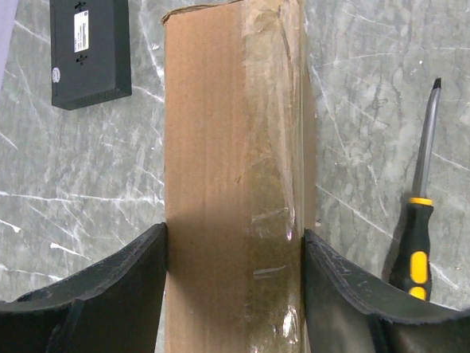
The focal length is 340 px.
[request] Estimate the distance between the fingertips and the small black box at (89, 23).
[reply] About 368 mm.
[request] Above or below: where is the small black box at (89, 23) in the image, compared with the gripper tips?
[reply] In the image, the small black box at (89, 23) is above the gripper tips.
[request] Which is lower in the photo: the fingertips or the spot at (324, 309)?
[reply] The spot at (324, 309) is lower in the photo.
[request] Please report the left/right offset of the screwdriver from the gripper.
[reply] 131 mm right, more or less.
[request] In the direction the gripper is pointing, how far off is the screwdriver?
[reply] The screwdriver: 42 mm.
